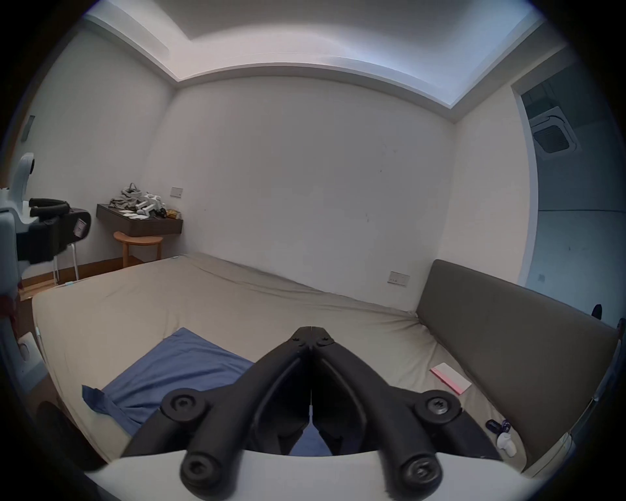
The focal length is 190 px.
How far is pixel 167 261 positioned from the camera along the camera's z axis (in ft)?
3.510

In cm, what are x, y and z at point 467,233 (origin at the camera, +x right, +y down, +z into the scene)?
(107.7, -12.2, 99.7)

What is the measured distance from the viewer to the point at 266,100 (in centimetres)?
129.6

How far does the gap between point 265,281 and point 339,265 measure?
0.566m

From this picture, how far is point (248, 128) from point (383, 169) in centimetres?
121.3

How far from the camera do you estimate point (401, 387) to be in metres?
0.530

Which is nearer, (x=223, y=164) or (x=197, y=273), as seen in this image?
(x=197, y=273)

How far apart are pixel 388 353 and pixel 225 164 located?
181.6 centimetres

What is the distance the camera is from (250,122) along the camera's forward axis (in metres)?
1.333

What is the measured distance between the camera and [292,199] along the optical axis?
1386mm

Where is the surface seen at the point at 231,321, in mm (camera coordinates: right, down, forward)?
(-360, 312, 733)

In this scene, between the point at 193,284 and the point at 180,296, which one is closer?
the point at 180,296

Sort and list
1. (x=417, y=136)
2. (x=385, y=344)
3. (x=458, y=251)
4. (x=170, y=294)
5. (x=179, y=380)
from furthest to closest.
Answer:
(x=417, y=136) > (x=458, y=251) > (x=385, y=344) > (x=170, y=294) > (x=179, y=380)

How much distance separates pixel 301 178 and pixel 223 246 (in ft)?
2.842

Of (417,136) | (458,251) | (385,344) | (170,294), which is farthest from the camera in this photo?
(417,136)

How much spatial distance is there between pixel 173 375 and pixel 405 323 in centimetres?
134.0

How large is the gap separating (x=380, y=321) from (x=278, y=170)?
1.341 metres

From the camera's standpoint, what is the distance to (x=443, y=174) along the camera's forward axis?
1.248 m

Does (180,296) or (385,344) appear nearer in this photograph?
(180,296)

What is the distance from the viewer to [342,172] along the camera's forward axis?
1330mm

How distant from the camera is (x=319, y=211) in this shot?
1380mm

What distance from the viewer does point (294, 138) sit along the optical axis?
4.351 feet

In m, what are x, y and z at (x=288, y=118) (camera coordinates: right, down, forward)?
(-0.207, -1.122, 1.307)
